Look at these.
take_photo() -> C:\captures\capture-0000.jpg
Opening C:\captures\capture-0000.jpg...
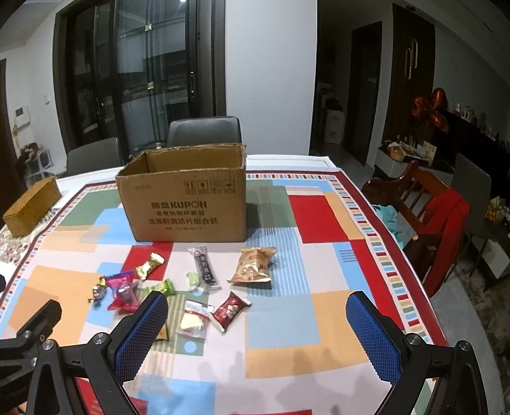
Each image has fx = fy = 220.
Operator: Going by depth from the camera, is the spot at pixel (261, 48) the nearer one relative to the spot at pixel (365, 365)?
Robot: no
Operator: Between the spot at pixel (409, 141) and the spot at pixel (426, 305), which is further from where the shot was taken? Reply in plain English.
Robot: The spot at pixel (409, 141), I'd say.
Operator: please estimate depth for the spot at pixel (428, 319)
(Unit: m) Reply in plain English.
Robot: Depth: 0.241 m.
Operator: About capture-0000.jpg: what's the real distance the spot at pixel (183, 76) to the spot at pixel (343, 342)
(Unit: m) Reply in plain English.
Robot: approx 1.694 m
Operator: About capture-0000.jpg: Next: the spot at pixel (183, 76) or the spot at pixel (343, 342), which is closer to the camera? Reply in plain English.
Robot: The spot at pixel (343, 342) sits closer.
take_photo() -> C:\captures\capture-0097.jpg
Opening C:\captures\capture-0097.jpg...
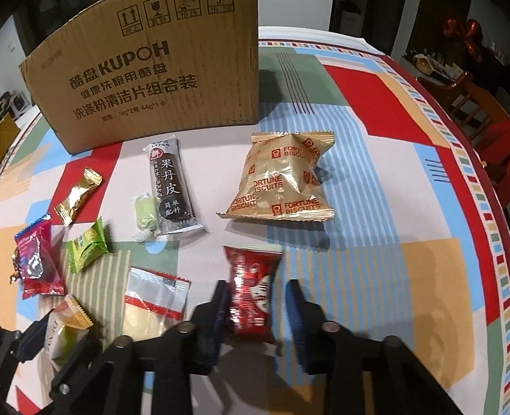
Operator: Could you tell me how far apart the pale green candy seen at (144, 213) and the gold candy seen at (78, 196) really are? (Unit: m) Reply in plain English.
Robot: It's about 0.090 m.
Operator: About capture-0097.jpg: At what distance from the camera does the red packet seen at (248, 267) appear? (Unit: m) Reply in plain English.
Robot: That's 0.115 m.
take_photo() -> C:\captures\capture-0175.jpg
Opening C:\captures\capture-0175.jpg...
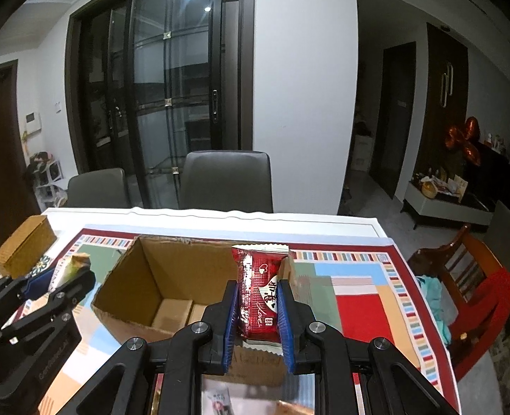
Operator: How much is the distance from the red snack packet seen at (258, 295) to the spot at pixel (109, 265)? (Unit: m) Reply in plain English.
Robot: ~0.500 m
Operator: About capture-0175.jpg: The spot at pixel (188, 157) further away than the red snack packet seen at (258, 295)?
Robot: yes
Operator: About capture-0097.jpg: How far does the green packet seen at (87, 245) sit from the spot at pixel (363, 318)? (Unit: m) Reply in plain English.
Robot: Looks like 0.199 m.
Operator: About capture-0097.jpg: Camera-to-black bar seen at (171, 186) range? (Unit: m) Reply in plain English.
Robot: Its depth is about 0.146 m.
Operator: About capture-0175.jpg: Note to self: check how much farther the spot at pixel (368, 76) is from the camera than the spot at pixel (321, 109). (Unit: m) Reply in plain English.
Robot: About 1.566 m.
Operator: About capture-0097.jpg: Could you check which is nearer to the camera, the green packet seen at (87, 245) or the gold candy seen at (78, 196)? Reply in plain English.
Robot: That's the green packet.
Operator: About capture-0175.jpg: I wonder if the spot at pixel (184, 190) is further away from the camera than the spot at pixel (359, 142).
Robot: no
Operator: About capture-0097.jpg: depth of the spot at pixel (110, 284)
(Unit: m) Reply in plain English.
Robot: It's 0.124 m away.
